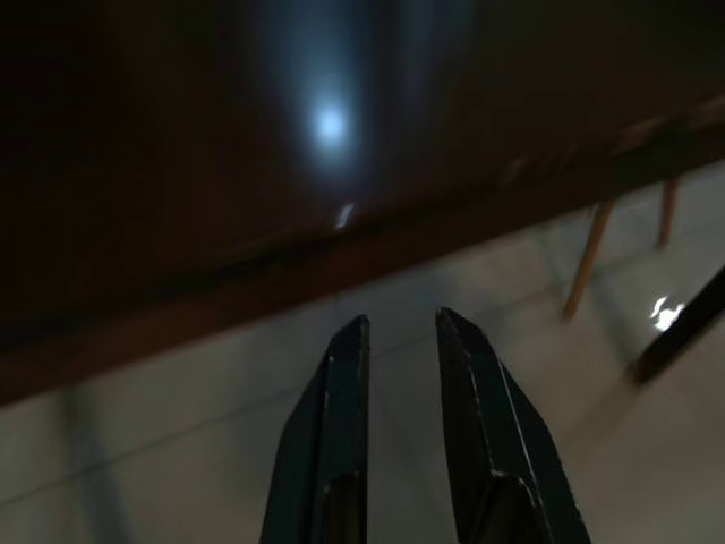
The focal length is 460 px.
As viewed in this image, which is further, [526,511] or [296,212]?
[296,212]

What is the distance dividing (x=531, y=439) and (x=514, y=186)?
0.206 m

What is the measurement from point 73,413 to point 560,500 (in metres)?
1.071

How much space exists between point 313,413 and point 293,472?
1.1cm

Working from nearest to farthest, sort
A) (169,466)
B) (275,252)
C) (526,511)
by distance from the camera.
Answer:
1. (526,511)
2. (275,252)
3. (169,466)

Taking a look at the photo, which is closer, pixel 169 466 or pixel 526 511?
pixel 526 511

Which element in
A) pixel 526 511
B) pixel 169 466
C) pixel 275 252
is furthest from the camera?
pixel 169 466

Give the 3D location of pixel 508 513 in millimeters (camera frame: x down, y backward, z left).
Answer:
(38, -70, -21)

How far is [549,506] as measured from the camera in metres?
0.064

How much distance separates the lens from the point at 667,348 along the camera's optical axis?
88.5 cm

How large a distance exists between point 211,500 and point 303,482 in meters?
0.871

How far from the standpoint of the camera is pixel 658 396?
0.903 metres

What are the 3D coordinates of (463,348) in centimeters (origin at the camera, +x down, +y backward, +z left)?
(1.6, -8.8, -1.8)

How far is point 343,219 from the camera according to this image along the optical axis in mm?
234

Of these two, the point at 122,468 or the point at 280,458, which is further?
the point at 122,468

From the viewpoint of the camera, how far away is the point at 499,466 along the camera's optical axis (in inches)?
2.65

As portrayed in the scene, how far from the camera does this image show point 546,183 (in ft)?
0.874

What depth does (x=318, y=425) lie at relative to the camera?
0.075 meters

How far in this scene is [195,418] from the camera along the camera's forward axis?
2.924 feet

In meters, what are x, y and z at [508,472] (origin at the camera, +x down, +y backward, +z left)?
(0.030, -0.067, -0.020)

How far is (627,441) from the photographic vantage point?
84.9 centimetres

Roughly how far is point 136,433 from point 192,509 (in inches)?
7.41

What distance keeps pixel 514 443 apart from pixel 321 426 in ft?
0.099
